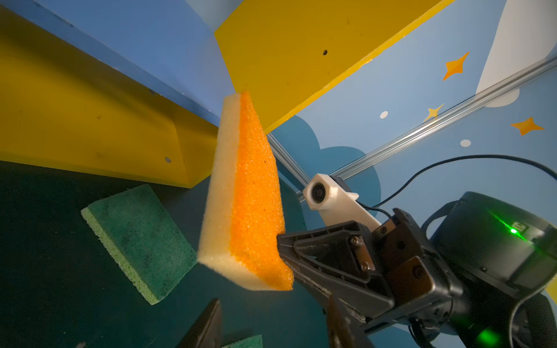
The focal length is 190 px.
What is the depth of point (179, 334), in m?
0.221
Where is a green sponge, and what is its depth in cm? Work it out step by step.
Pixel: (128, 219)
Opposite edges: (112, 196), (176, 284)
Span in the image = sqrt((176 - 112)**2 + (284 - 196)**2) = 109 px
Real span ~ 11.2 cm
Distance from the camera = focal length * real span / span in the image = 190 * 11.2 / 109 = 19.5 cm
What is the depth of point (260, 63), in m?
0.277
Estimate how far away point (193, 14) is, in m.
0.281
